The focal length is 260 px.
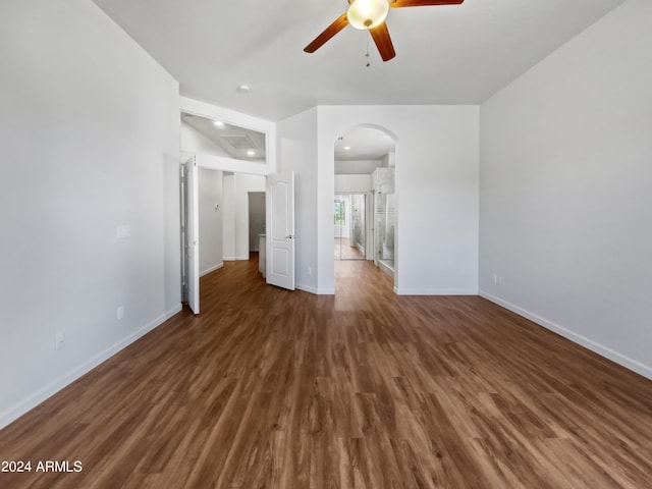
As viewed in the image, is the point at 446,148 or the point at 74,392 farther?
the point at 446,148

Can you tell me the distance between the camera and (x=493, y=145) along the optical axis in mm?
3871

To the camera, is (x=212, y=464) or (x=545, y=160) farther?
(x=545, y=160)

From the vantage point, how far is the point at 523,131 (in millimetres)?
3324

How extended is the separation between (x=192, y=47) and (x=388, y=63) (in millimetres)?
2167

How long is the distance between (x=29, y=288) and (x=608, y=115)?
477 cm

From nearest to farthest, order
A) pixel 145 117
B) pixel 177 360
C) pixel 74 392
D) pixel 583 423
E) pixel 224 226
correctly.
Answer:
pixel 583 423 < pixel 74 392 < pixel 177 360 < pixel 145 117 < pixel 224 226

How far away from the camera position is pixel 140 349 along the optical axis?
8.13ft

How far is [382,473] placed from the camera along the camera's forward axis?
1.24m

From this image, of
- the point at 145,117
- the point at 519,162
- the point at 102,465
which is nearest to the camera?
the point at 102,465

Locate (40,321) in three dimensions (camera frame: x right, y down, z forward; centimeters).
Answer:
(-194, 52, 176)

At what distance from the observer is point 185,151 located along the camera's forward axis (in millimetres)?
3748

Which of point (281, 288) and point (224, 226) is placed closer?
point (281, 288)

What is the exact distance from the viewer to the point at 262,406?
1699 mm

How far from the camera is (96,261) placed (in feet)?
7.26

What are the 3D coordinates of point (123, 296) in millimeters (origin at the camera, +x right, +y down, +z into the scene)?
(-1964, 510, 2518)

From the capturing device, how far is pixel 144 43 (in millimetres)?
2666

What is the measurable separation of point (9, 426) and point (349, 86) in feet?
14.5

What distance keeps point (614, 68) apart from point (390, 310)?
3245 mm

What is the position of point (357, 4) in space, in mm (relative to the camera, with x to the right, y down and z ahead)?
(208, -1609, 1738)

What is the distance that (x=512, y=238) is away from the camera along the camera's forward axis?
139 inches

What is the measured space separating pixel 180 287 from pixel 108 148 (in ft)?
6.40

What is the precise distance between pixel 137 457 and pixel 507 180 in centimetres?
461
